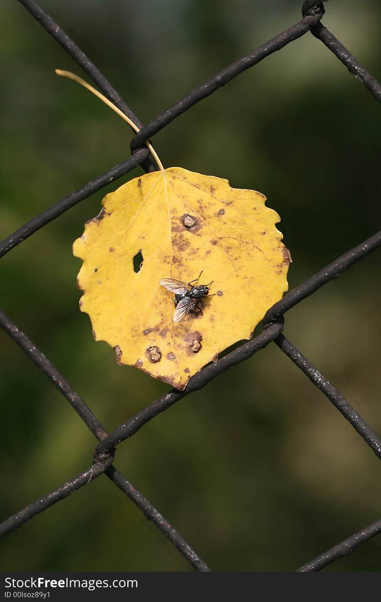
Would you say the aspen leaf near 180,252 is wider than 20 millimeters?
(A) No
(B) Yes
(B) Yes
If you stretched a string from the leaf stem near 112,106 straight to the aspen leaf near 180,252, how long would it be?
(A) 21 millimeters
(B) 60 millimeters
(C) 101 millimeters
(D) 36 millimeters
(D) 36 millimeters
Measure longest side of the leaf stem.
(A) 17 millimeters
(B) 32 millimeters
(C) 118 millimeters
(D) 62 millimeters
(B) 32 millimeters
